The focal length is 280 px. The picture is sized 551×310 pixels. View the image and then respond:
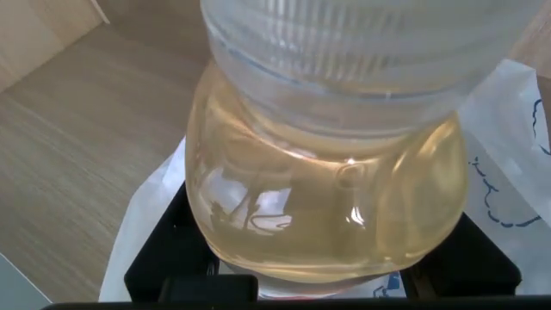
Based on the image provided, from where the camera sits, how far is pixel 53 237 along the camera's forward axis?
0.287 m

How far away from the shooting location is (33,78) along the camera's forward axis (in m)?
0.441

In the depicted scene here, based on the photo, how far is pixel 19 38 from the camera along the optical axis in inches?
16.09

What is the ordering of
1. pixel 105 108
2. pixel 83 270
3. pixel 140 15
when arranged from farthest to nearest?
pixel 140 15 → pixel 105 108 → pixel 83 270

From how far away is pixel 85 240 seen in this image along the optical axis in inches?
11.07

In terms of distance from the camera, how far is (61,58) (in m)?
0.465

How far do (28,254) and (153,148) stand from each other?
161 mm

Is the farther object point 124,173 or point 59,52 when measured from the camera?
point 59,52

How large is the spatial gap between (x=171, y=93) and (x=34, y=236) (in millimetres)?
230

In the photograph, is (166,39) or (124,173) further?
(166,39)

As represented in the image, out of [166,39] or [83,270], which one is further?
[166,39]

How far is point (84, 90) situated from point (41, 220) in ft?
0.688

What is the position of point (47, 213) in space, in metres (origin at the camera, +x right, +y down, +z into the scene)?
(-0.252, 0.066, 0.304)

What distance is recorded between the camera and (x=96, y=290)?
25.1 cm

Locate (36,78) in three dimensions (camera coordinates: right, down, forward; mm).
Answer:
(-387, -122, 444)

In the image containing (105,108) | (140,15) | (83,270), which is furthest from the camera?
(140,15)

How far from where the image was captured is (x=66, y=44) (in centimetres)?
46.3

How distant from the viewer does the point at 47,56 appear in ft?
1.469

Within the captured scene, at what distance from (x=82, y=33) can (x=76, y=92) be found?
133 mm

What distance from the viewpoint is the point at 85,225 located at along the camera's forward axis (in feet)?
0.955

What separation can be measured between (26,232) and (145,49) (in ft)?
1.034

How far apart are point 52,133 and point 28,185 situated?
0.081 m

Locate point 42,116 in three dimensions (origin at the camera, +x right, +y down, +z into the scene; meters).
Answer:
(-0.334, -0.054, 0.394)
